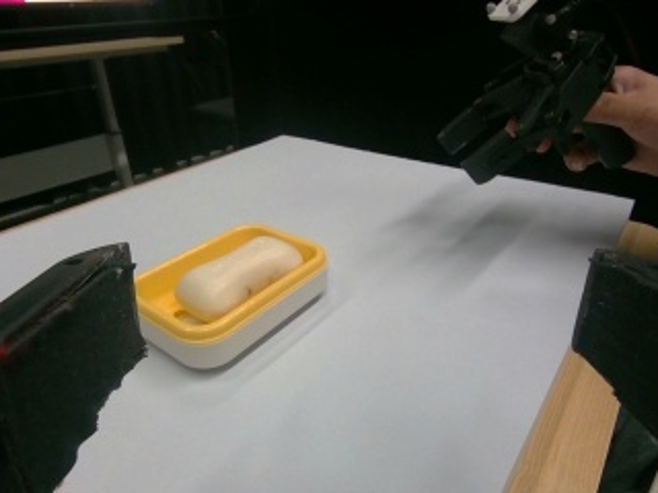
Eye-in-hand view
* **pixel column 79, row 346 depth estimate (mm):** 69
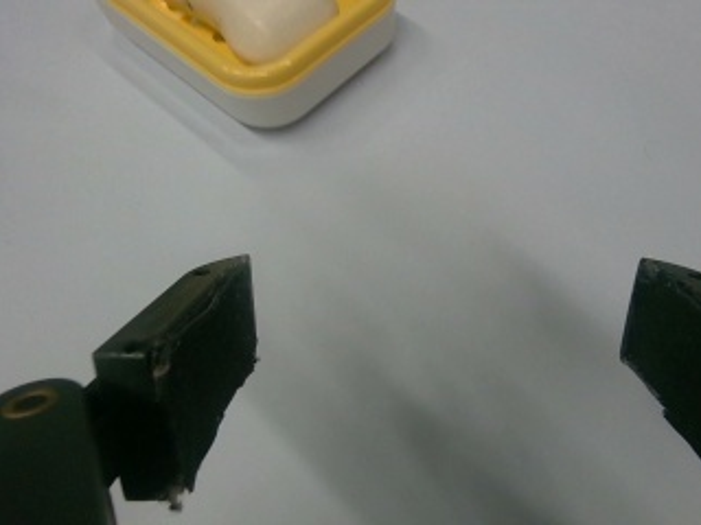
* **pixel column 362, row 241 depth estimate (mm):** 192
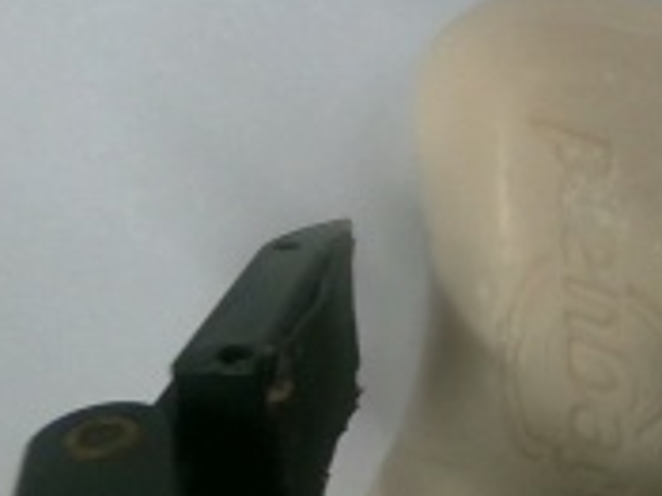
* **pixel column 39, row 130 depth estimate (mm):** 142
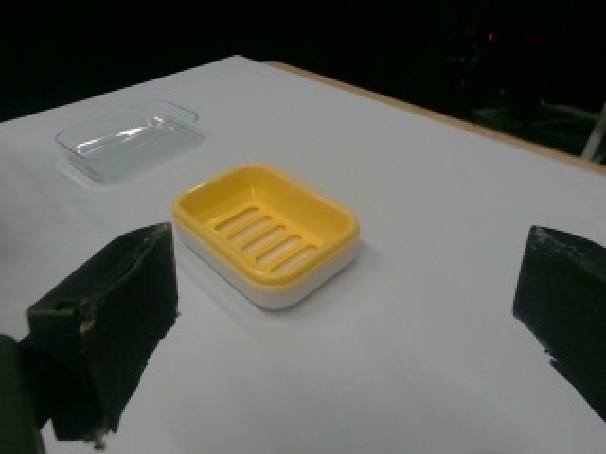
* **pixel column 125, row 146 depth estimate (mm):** 467
